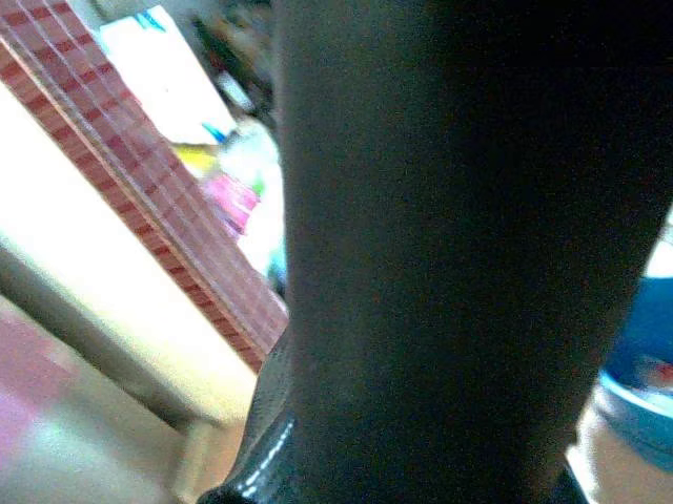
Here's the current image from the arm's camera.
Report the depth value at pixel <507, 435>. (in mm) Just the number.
69
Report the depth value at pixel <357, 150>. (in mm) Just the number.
55
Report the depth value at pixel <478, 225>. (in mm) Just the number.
55
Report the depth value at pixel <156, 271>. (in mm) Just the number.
841
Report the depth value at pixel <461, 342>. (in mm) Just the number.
63
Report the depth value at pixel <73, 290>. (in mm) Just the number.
937
